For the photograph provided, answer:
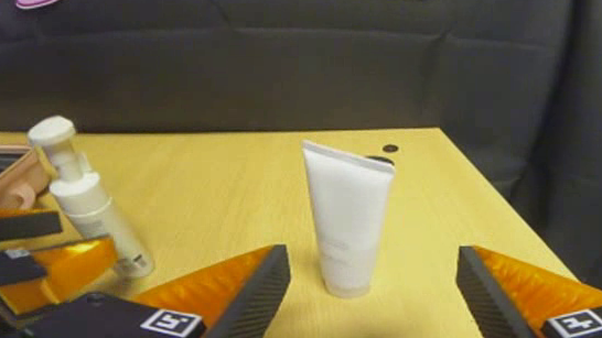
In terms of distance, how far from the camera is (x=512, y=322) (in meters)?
0.08

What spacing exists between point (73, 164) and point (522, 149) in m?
0.78

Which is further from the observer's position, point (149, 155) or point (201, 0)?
point (149, 155)

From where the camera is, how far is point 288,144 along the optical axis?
0.54 metres

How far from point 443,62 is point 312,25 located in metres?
0.23

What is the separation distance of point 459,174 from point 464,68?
0.23 meters

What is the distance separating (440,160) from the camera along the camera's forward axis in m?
0.49

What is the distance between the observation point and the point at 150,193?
1.377 ft

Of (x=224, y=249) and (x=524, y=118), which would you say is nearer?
(x=224, y=249)

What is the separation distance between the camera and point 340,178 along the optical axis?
0.19m

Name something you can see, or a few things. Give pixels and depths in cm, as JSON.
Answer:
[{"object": "tube", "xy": [347, 216], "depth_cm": 20.5}]

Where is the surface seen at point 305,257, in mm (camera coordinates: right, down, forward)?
(2, 94, 321)

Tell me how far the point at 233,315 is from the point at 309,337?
169mm

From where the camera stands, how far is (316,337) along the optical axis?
0.24 metres

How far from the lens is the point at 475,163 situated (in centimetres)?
66.3

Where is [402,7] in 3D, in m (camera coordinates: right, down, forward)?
(0.147, -0.277, 0.459)

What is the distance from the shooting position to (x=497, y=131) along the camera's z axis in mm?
617

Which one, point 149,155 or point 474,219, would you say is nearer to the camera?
point 474,219
